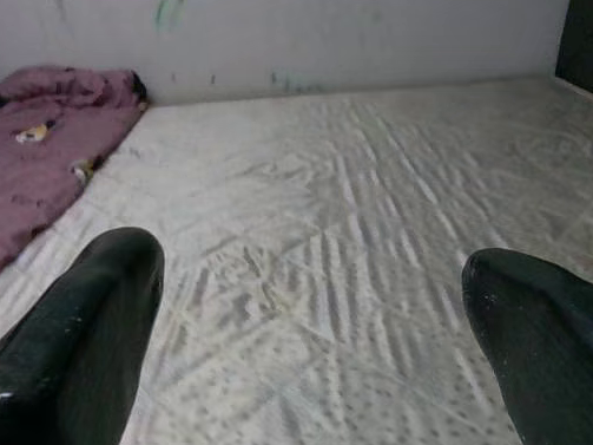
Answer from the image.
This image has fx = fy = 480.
1. Judge whether the point at [384, 150] lies more than 50 cm away from the camera.
yes
2. If you measured straight from the point at [264, 273] to the point at [67, 112] with a ruler, what would you get?
95.8 cm
3. Could you estimate how much farther the point at [110, 172] is from the camera than the point at [404, 209]?
22.1 cm
4. Which lies at a shorter distance from the camera: the point at [67, 112] or the point at [264, 273]?
the point at [264, 273]
5. Next: the point at [287, 338] or the point at [369, 105], which is closer to the camera?
the point at [287, 338]
6. What's the straight distance from the point at [369, 105] over to the point at [384, 150]?
32.0 cm
